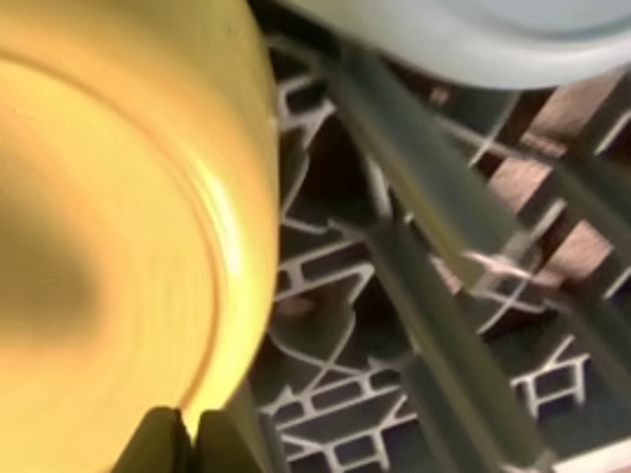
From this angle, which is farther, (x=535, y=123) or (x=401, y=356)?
(x=401, y=356)

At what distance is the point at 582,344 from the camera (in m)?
0.247

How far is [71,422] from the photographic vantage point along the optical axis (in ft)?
0.357

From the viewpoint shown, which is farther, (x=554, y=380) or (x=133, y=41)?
(x=554, y=380)

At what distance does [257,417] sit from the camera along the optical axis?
23.4 centimetres

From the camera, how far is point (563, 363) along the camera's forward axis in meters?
0.258

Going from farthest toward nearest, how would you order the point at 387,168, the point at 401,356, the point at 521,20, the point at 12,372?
the point at 401,356
the point at 387,168
the point at 12,372
the point at 521,20

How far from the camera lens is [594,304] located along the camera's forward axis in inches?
9.70

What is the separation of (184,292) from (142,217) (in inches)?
0.53

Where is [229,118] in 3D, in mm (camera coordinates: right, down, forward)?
(-11, -15, 99)

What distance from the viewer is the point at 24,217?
90 mm

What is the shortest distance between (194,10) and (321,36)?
0.241 feet

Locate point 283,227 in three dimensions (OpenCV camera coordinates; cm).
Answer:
(-0.9, -0.3, 20.1)

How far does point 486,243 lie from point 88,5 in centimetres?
6.8

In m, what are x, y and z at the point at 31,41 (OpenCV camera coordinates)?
(-0.032, -0.022, 0.080)

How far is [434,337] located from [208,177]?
9.7 cm

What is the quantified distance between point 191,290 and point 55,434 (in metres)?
0.031

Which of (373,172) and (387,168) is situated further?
(373,172)

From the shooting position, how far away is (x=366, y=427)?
0.252 meters

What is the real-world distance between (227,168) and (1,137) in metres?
0.029

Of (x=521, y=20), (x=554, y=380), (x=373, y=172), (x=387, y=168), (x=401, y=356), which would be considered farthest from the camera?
(x=554, y=380)

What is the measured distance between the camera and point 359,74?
166 mm

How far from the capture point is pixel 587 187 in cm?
20.7
